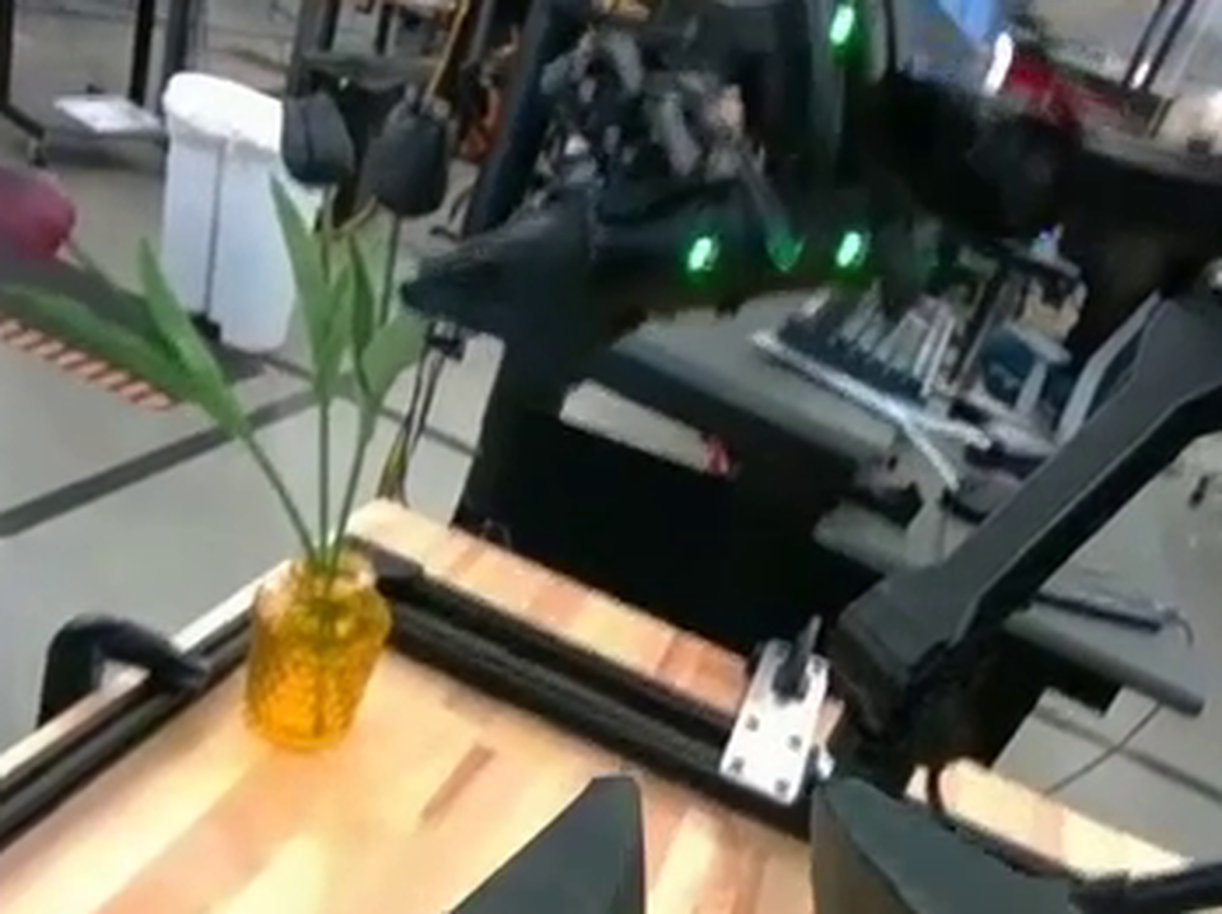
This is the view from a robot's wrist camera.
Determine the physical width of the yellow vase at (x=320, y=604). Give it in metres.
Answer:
0.068 metres
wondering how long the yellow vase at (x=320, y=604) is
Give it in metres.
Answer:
0.103 metres
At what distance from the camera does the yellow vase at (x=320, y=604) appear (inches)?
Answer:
23.6 inches
